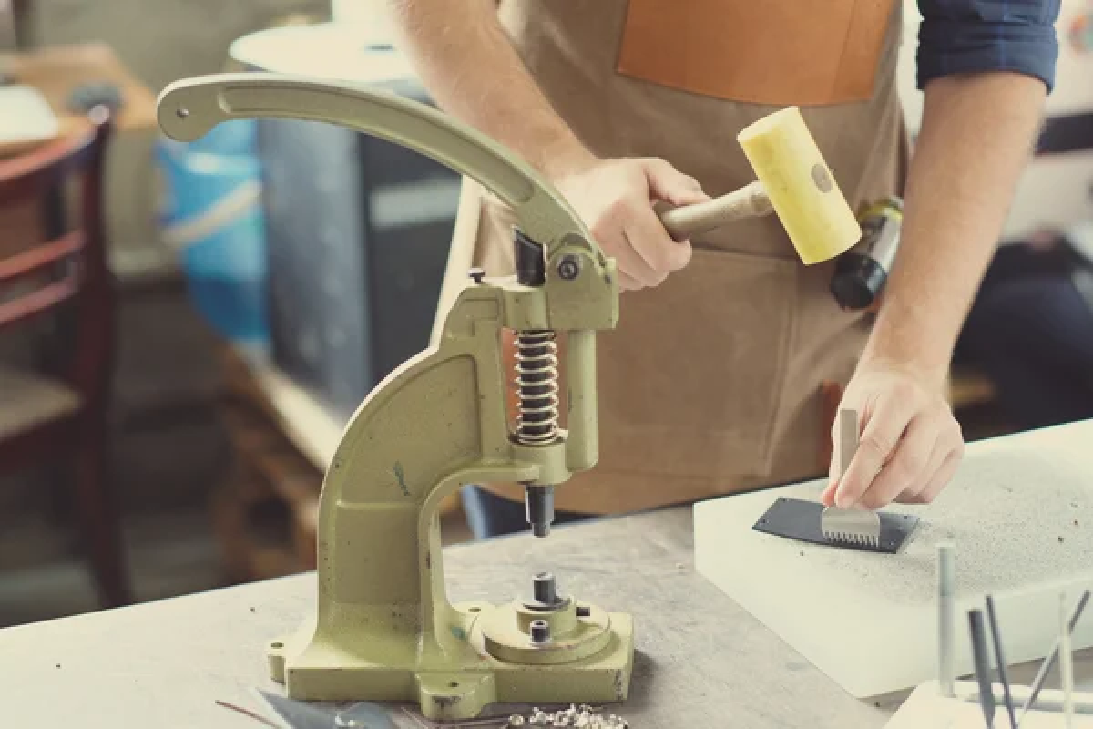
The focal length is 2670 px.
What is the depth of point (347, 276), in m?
2.941
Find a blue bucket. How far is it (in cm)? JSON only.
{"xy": [219, 228], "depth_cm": 339.3}
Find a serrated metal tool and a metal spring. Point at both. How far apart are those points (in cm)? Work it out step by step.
Serrated metal tool: at (849, 518), depth ≈ 172.1 cm
Metal spring: at (536, 387), depth ≈ 157.3 cm
Offset across the image ≈ 21.9 cm
Depth offset = 172.1 - 157.3 = 14.8 cm
Distance = sqrt(offset across the image^2 + depth offset^2) = sqrt(21.9^2 + 14.8^2) = 26.4 cm
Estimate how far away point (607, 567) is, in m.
1.782
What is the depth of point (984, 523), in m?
1.745
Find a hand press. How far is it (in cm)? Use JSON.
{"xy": [459, 434], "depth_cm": 158.9}
